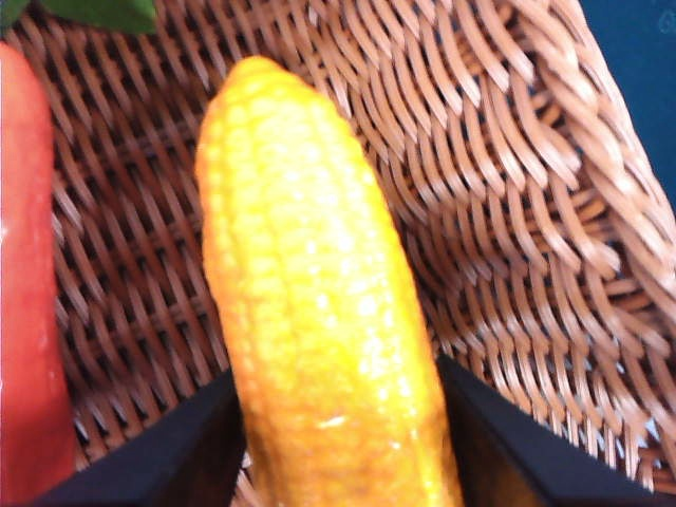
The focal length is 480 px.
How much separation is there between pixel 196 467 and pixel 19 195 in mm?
64

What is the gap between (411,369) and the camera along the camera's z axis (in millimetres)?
90

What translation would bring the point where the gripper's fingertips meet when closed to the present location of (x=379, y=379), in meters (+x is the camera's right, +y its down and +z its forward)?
(0.005, -0.007, -0.036)

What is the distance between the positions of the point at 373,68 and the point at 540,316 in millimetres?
78

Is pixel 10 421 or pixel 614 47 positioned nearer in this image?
pixel 10 421

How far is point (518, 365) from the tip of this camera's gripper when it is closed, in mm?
47

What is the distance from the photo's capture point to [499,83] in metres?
0.105

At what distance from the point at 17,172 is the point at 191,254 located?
0.152 ft

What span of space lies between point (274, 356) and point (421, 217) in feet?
0.212

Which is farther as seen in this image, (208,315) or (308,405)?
(208,315)

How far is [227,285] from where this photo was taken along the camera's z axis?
3.68 inches

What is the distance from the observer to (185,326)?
0.434 feet

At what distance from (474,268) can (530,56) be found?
54 mm

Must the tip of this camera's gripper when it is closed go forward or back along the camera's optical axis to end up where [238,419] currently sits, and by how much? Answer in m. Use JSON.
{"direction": "back", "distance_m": 0.017}

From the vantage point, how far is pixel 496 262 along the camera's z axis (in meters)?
0.122

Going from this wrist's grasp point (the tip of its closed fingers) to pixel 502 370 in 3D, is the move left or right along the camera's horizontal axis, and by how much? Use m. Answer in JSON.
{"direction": "right", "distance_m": 0.043}

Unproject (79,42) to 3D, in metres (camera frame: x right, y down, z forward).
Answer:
(-0.072, -0.057, 0.130)

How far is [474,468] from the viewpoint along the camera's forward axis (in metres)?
0.095

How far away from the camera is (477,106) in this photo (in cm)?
11.1

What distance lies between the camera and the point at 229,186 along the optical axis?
96mm

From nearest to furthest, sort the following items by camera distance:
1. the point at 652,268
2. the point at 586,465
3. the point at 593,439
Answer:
the point at 586,465 → the point at 652,268 → the point at 593,439

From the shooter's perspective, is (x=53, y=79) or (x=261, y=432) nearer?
(x=261, y=432)

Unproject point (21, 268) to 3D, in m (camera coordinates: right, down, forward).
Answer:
(-0.067, 0.003, 0.100)

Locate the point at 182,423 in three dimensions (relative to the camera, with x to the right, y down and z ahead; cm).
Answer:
(-3.0, 3.1, 8.8)

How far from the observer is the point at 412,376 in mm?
89

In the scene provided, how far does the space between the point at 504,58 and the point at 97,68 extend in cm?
10.5

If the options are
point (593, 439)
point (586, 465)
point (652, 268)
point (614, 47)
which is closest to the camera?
point (586, 465)
